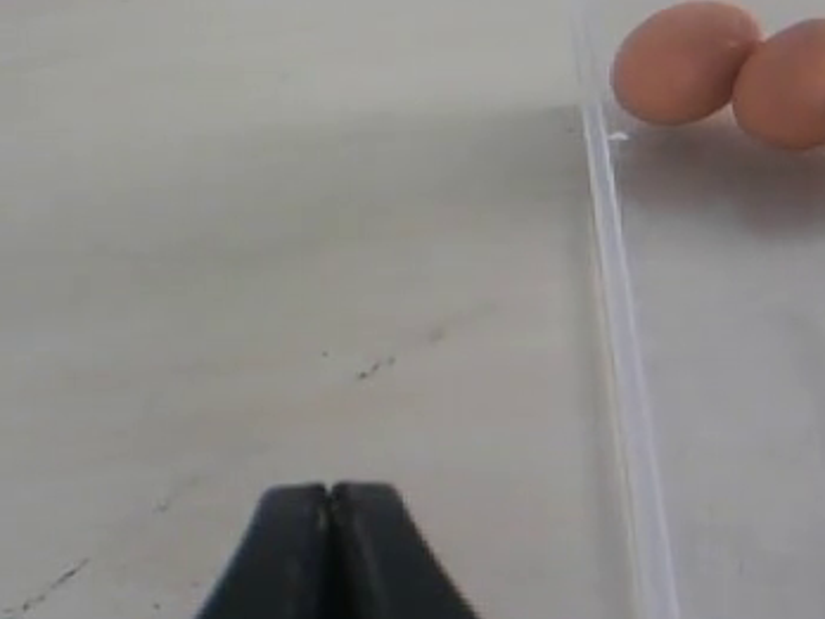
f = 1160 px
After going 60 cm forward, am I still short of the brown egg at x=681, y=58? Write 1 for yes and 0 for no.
0
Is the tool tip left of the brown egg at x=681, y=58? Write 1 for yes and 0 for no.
1
